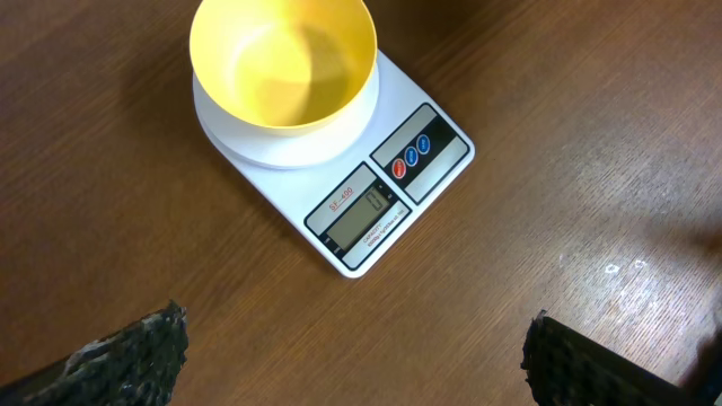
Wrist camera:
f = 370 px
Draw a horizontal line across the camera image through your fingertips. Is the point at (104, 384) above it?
nope
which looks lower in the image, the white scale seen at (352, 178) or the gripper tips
the gripper tips
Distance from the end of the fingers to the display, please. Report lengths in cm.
19.4
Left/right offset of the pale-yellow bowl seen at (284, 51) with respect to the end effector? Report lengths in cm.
left: 5.9
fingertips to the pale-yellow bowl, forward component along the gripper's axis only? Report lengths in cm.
23.2
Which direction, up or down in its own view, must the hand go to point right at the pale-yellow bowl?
up
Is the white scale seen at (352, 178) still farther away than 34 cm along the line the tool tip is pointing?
nope
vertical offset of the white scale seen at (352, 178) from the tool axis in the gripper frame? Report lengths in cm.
down: 3.7
